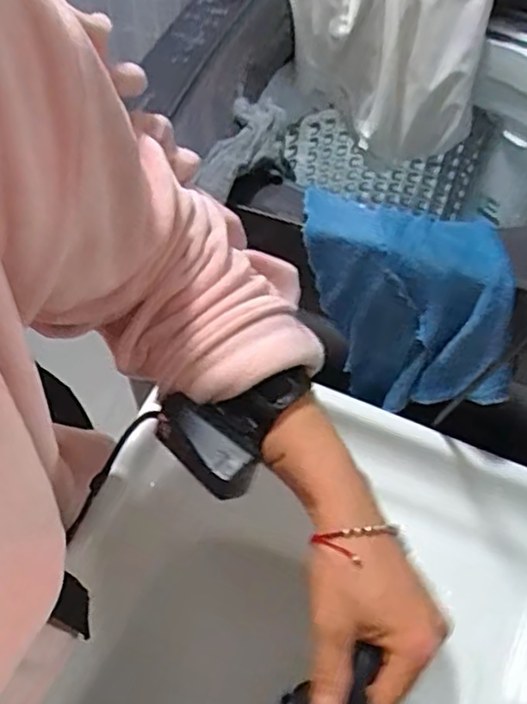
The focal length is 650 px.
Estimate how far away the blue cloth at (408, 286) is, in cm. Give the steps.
Edges: (397, 208), (397, 413)
Real size ≈ 16.8 cm
Apparent size = 413 - 208 = 205 px
Distance = focal length * real size / apparent size = 650 * 16.8 / 205 = 53.3 cm
